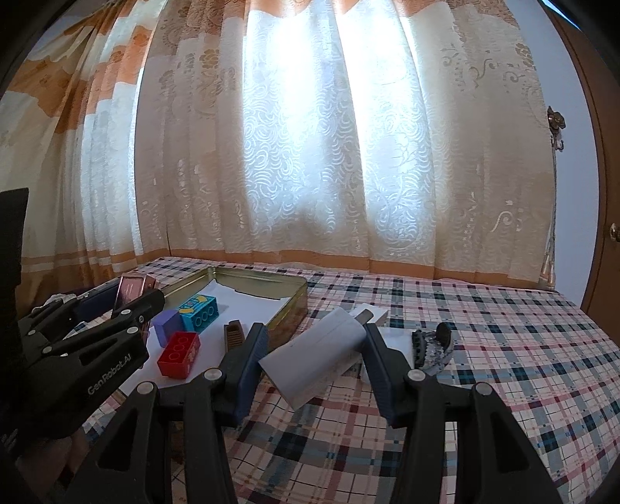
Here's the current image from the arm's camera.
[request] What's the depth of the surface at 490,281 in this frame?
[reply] ~43.5 cm
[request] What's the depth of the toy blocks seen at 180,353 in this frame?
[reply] ~21.5 cm
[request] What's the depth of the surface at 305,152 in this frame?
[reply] ~48.6 cm
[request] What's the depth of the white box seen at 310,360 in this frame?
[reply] ~9.3 cm
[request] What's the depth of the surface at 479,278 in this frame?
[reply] ~44.3 cm
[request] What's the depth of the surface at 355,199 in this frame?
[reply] ~46.1 cm
